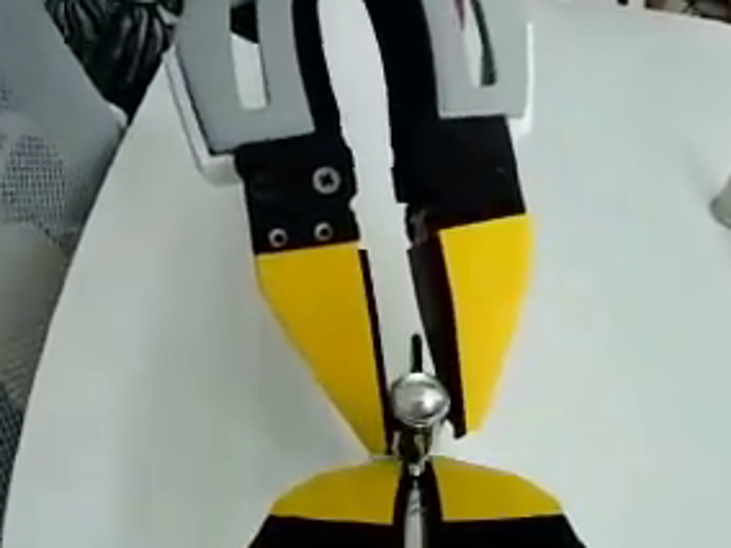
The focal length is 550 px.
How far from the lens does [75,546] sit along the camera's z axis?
141 millimetres

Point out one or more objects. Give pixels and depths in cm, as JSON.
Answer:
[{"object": "thin cotter pin", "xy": [410, 464], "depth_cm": 11.5}]

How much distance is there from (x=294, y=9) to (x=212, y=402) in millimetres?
133

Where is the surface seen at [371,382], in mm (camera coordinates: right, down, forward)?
(1, 22, 108)

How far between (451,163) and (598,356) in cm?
12.8

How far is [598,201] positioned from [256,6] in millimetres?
217

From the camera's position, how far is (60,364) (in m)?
0.188

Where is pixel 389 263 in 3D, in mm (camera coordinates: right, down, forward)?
(10, -4, 231)

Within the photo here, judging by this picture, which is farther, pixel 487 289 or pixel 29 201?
pixel 29 201

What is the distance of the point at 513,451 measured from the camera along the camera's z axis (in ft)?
0.567

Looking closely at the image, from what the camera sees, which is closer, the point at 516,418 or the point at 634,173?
the point at 516,418

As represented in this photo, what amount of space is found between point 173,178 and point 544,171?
197 mm

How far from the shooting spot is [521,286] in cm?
11.2

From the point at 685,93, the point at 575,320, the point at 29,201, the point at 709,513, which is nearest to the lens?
the point at 709,513

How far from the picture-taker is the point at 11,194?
0.225 meters

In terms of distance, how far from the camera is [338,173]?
0.105 metres

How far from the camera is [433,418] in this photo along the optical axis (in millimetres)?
114

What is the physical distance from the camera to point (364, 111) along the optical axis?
315mm
